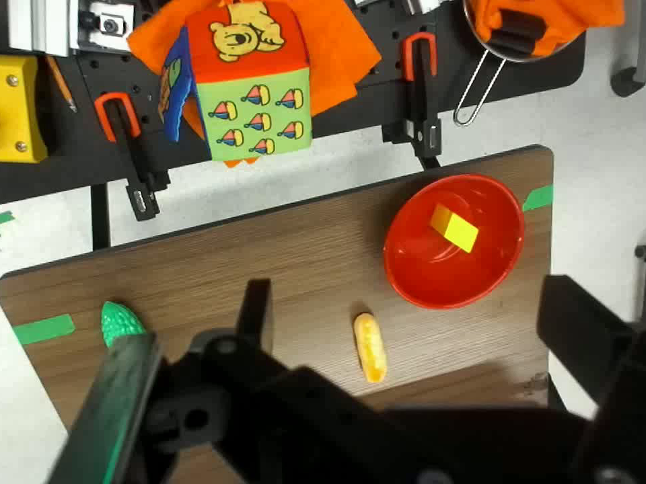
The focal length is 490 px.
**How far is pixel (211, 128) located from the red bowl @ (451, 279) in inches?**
about 14.4 inches

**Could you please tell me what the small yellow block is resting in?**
The small yellow block is in the red bowl.

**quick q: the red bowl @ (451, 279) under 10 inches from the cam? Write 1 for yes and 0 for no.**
0

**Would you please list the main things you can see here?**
I can see a bowl, a small block, an elongated yellow-orange object, a bumpy green object, a soft picture block, orange cloth, clamps and green tape.

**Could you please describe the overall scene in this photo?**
The photo looks down on a wooden tabletop holding a few small colourful items, with dark gripper parts across the bottom of the view. Beyond it is a black surface with clamps, orange cloth and a colourful soft block. A pale floor shows around the edges.

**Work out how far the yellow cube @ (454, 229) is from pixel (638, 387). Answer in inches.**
about 18.7 inches

